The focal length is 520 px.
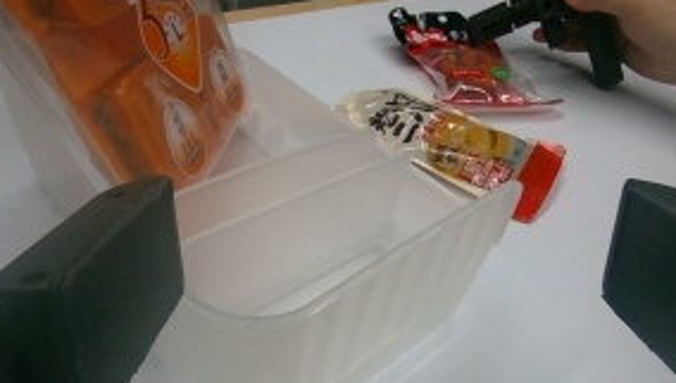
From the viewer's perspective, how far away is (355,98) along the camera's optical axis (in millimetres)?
394

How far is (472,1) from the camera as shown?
0.659 m

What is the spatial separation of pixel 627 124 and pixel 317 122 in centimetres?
30.3

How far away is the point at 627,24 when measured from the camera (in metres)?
0.432

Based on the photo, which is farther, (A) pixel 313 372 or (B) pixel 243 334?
(A) pixel 313 372

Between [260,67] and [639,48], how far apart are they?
337 millimetres

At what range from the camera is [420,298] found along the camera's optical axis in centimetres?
18.4

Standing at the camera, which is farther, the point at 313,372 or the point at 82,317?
the point at 313,372

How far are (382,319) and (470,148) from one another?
0.673ft

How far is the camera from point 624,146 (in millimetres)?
411

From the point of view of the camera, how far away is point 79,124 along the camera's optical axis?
0.193m

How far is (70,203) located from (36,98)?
0.076m

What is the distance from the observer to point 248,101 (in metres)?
0.318

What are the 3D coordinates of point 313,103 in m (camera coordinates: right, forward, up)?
(-0.014, 0.293, 0.049)

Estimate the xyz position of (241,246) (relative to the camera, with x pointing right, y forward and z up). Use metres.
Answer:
(-0.037, 0.200, -0.021)

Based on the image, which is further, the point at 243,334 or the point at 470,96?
the point at 470,96

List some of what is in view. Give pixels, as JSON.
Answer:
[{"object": "clear plastic bin", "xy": [332, 291]}]

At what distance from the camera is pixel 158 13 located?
0.773ft
